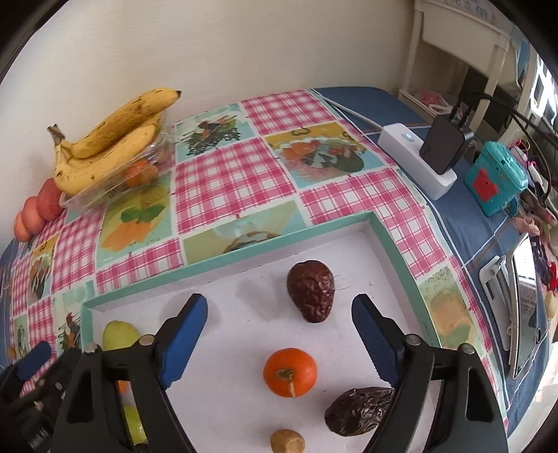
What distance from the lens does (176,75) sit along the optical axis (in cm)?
24.0

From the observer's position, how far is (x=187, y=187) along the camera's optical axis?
22.2cm

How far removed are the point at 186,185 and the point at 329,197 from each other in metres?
0.16

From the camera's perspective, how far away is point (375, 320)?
79mm

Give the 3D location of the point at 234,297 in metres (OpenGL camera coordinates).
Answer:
(-0.035, -0.046, -0.166)

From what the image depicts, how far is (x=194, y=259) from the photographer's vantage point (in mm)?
180

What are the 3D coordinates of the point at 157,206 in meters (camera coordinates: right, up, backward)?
(-0.136, 0.037, -0.213)

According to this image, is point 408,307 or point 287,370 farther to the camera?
point 408,307

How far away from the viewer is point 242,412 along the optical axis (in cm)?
12.2

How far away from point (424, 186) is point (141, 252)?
0.33m

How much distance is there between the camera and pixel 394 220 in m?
0.19

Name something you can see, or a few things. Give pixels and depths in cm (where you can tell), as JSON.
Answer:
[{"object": "phone stand", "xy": [498, 302]}, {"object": "white power strip", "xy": [416, 158], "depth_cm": 20.4}, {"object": "wrinkled dark date", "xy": [311, 291], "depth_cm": 13.9}, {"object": "teal toy", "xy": [495, 178]}, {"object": "small brown nut", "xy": [288, 441]}]

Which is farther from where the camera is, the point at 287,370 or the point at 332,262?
the point at 332,262

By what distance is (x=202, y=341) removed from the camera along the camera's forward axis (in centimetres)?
15.0

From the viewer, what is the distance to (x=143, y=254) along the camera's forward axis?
0.18 m

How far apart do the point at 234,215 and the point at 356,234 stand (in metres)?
0.11

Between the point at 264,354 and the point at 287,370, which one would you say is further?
the point at 264,354

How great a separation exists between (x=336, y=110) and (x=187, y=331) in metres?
0.35
